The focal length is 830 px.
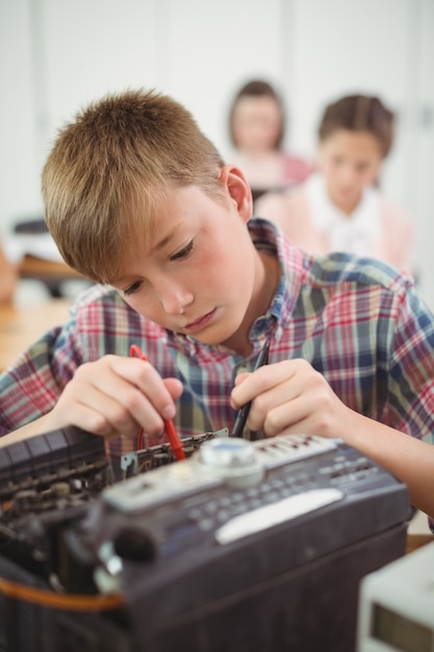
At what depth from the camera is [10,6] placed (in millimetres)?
5012

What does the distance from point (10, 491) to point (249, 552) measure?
0.68 feet

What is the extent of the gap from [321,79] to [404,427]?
4.31 m

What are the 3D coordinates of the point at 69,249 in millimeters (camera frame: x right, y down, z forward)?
(-167, -86, 934)

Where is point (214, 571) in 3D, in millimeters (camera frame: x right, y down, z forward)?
(-1, 146, 492)

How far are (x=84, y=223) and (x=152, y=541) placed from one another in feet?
1.58

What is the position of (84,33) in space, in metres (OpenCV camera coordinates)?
(-0.81, -1.80, 5.10)

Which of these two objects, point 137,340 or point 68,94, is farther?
point 68,94

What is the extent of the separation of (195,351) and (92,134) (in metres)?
0.32

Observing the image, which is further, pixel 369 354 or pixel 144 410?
pixel 369 354

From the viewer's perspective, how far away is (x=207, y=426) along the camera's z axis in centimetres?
112

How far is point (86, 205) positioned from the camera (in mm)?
883

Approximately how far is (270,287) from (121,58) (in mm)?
4333

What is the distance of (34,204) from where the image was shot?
5.29 metres

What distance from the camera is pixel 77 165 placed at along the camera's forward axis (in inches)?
36.0

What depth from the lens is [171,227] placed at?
2.88 ft

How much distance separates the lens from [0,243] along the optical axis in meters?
2.67

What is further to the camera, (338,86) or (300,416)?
(338,86)

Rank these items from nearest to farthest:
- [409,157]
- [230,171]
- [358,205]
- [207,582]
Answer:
[207,582] < [230,171] < [358,205] < [409,157]

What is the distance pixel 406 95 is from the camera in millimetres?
4969

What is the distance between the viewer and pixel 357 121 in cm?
287

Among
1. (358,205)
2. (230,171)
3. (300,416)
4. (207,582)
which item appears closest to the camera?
(207,582)

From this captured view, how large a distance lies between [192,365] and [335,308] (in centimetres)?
21
